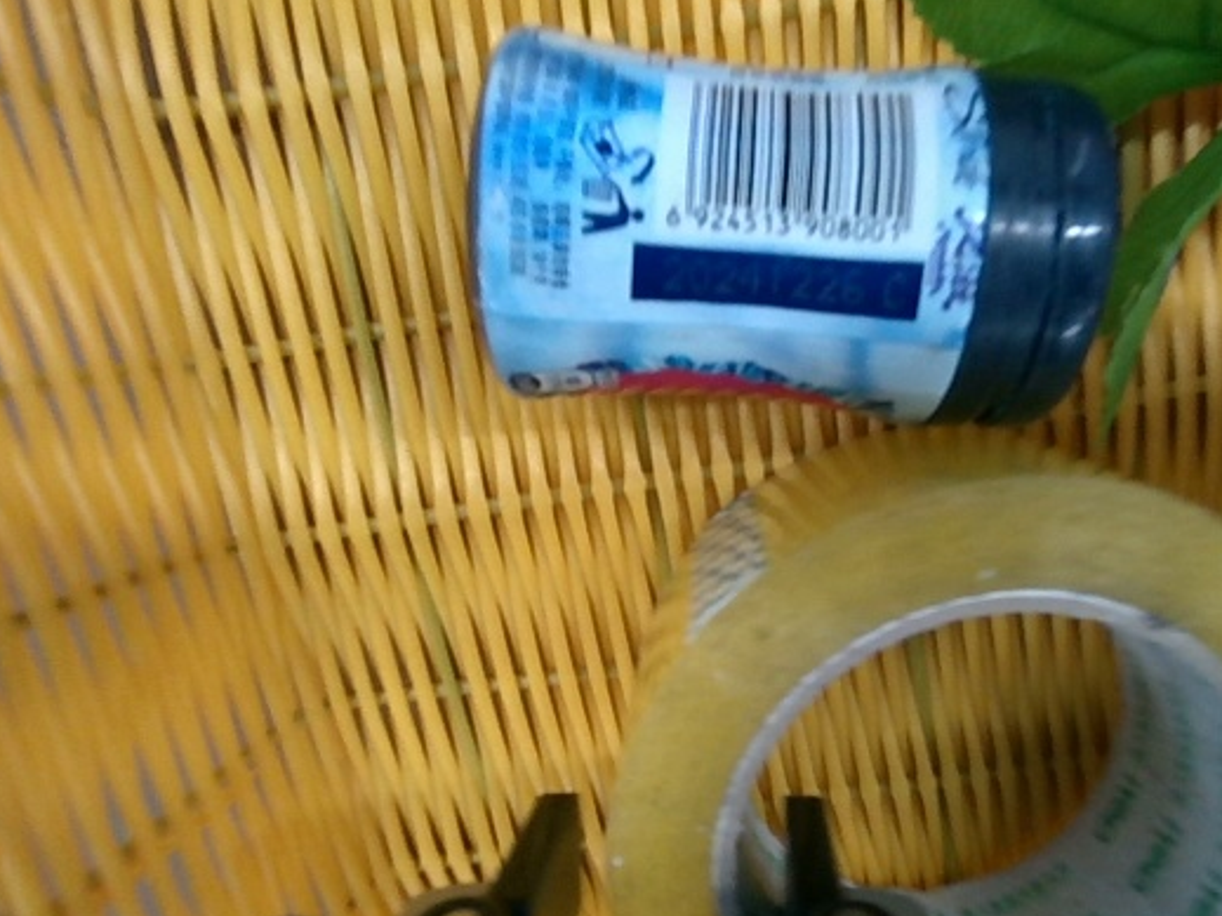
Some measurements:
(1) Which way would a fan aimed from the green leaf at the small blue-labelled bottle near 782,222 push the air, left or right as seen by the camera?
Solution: left
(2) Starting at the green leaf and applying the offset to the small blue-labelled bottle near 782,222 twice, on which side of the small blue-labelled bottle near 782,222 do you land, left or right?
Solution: left
